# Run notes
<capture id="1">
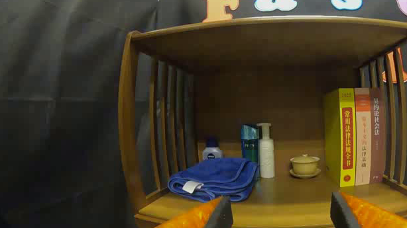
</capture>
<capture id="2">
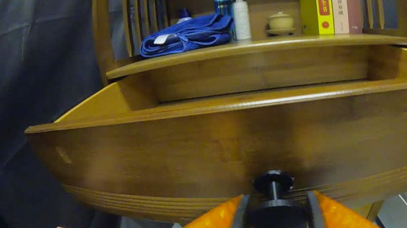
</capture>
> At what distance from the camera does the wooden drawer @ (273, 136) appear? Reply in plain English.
The wooden drawer @ (273, 136) appears at a camera distance of 121 millimeters.
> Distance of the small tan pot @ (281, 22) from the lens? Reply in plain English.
The scene depth at the small tan pot @ (281, 22) is 488 millimeters.
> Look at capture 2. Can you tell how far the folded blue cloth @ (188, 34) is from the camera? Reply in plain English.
The scene depth at the folded blue cloth @ (188, 34) is 393 millimeters.
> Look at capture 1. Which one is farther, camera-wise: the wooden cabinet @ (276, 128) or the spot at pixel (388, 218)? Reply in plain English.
Between the spot at pixel (388, 218) and the wooden cabinet @ (276, 128), the one that lies farther from the camera is the wooden cabinet @ (276, 128).
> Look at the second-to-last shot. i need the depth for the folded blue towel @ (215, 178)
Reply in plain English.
The estimated depth of the folded blue towel @ (215, 178) from the camera is 444 millimeters.
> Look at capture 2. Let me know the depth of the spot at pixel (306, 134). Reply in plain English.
From where the picture was taken, the spot at pixel (306, 134) is about 116 millimeters away.
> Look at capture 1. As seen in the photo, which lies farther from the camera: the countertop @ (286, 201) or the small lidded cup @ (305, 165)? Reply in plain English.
Comparing the countertop @ (286, 201) with the small lidded cup @ (305, 165), the object at greater depth is the small lidded cup.
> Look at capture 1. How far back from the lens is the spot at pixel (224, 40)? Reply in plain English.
The depth of the spot at pixel (224, 40) is 410 millimeters.
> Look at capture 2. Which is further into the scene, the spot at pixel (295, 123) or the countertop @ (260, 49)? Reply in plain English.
Looking at the spot at pixel (295, 123) and the countertop @ (260, 49), the one further back is the countertop @ (260, 49).
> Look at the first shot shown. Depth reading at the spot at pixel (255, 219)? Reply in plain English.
The distance from the camera to the spot at pixel (255, 219) is 327 millimeters.
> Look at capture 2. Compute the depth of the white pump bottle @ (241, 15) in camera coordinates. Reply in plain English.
Relative to the camera, the white pump bottle @ (241, 15) sits at a depth of 537 millimeters.
